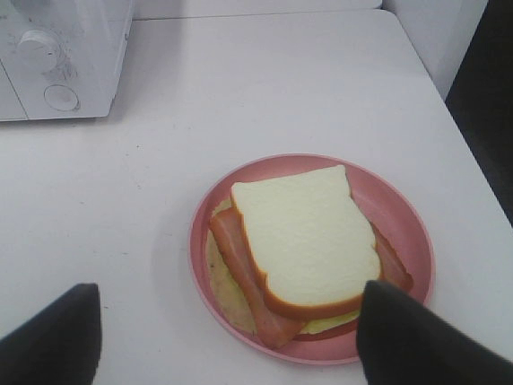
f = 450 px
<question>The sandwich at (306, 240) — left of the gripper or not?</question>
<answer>nope</answer>
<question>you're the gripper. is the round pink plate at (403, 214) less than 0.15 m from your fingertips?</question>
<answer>nope</answer>
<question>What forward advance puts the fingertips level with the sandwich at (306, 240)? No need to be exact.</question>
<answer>0.22 m</answer>
